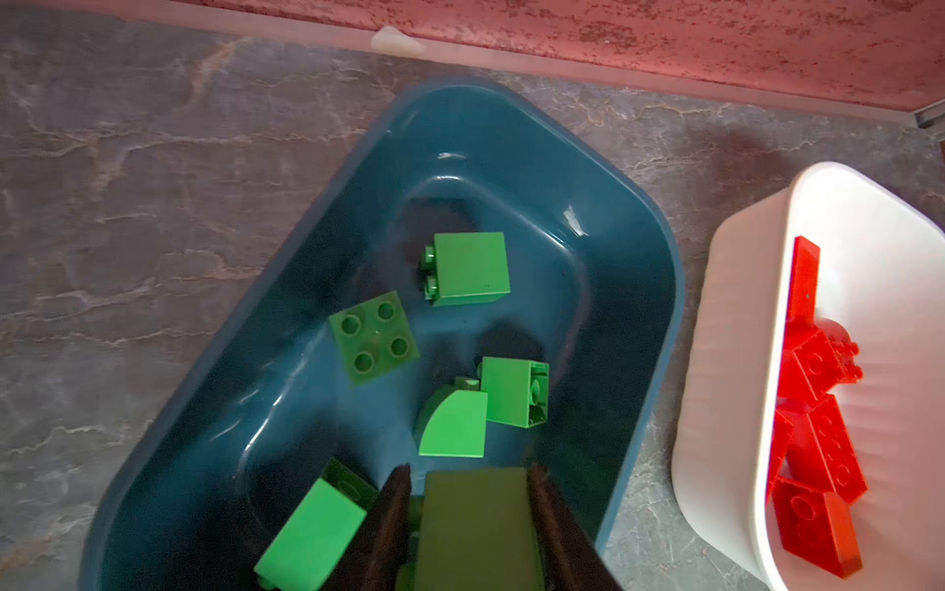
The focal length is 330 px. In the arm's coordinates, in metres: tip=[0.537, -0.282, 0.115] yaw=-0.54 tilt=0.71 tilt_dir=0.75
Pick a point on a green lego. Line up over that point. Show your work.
Green lego: at (478, 522)
Spot straight below the gripper: (466, 485)
Error right in the image: about -0.001 m
Error up in the image: about -0.003 m
Image right, in the arm's axes = (cos(yaw), sin(yaw)) = (cos(-0.54), sin(-0.54)) = (0.858, -0.514)
Image up, in the arm's axes = (-sin(yaw), cos(yaw)) = (0.514, 0.858)
Move = error right * image right + error up * image up = -0.001 * (0.858, -0.514) + (-0.003) * (0.514, 0.858) = (-0.002, -0.002) m
Goal = tip + move = (0.537, -0.282) + (-0.002, -0.002) = (0.535, -0.284) m
Distance to move = sqrt((-0.002)^2 + (-0.002)^2) = 0.003 m
Lined up already (within 0.02 m)? 0.003 < 0.02, so yes
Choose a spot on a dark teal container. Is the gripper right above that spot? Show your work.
Dark teal container: at (665, 266)
Spot straight below the gripper: (466, 485)
Error right in the image: about 0.113 m
Error up in the image: about 0.078 m
Image right, in the arm's axes = (cos(yaw), sin(yaw)) = (cos(-0.54), sin(-0.54)) = (0.858, -0.514)
Image up, in the arm's axes = (-sin(yaw), cos(yaw)) = (0.514, 0.858)
Move = error right * image right + error up * image up = 0.113 * (0.858, -0.514) + 0.078 * (0.514, 0.858) = (0.137, 0.009) m
Goal = tip + move = (0.537, -0.282) + (0.137, 0.009) = (0.674, -0.273) m
Distance to move = sqrt(0.137^2 + 0.009^2) = 0.137 m
Lined up (within 0.02 m)? 0.137 >= 0.02, so no
